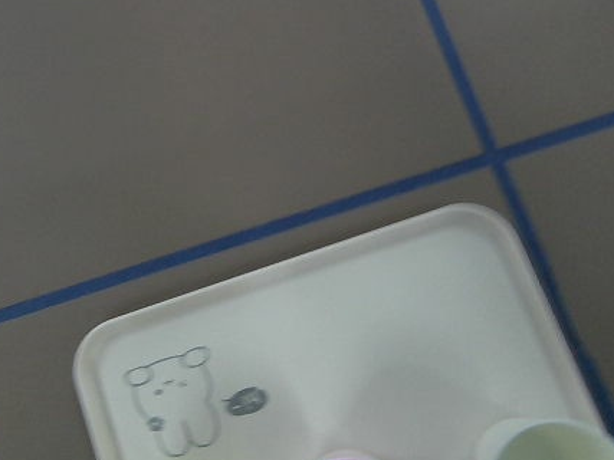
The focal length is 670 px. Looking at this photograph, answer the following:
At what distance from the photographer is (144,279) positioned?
0.464m

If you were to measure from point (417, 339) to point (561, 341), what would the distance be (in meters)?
0.088

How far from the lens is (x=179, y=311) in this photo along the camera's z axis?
45.5 centimetres

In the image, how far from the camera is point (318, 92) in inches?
18.76

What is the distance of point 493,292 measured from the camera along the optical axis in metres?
0.448

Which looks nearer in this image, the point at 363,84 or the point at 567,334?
the point at 567,334

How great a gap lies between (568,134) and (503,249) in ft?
0.302

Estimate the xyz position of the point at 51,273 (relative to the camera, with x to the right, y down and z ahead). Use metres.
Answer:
(-0.183, 0.032, 0.468)

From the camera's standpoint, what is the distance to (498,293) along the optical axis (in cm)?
44.7

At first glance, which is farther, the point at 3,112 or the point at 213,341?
the point at 3,112

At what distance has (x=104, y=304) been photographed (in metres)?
0.463

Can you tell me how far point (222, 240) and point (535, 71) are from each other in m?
0.247

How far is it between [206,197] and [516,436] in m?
0.248

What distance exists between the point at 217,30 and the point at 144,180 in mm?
124

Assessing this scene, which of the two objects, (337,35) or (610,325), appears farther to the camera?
(337,35)

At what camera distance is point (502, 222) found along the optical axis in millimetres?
446

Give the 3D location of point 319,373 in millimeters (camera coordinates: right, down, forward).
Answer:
(8, 94, 446)

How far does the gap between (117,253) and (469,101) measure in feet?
0.882

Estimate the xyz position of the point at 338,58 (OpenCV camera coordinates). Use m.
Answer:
(0.023, -0.124, 0.479)

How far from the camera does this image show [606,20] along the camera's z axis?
1.550 feet

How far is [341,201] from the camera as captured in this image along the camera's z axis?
0.464 metres
